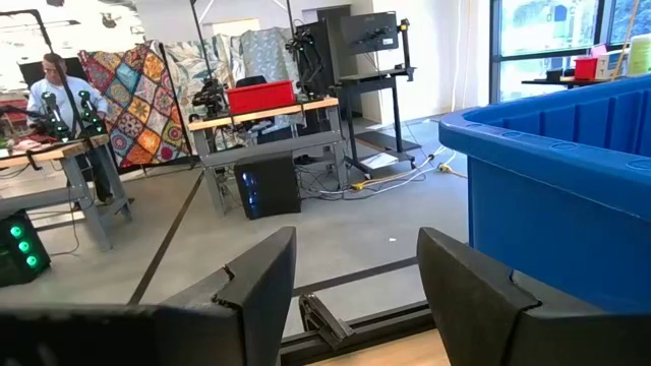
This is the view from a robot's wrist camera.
Check whether the distance from the camera to the surface at (465, 72) exceeds 7 metres.
A: No
B: Yes
A
Please identify which of the surface at (224, 24) and the surface at (581, 67) is nearest the camera.
A: the surface at (224, 24)
B: the surface at (581, 67)
B
Tell me the distance from the viewpoint to the surface at (225, 299).
A: 0.06 metres
B: 0.11 metres
A
Is the surface at (268, 55) less than 8 metres out from the lens?
A: Yes
B: No
A
For this photo, is the surface at (447, 86) or the surface at (594, 80) closer to the camera?
A: the surface at (447, 86)
B: the surface at (594, 80)
B
How much is the distance from the surface at (224, 24) to the surface at (465, 72)?
A: 6.96 metres
B: 3.70 metres
B
Please estimate how far the surface at (581, 67) lies from the surface at (268, 55).
A: 6.80 metres
B: 1.31 metres
C: 3.92 metres
D: 2.27 metres
C
What is the true 3D distance from the surface at (594, 80) to the surface at (225, 299)?
A: 11.94 metres
B: 7.30 metres
C: 4.47 metres
D: 2.73 metres
D
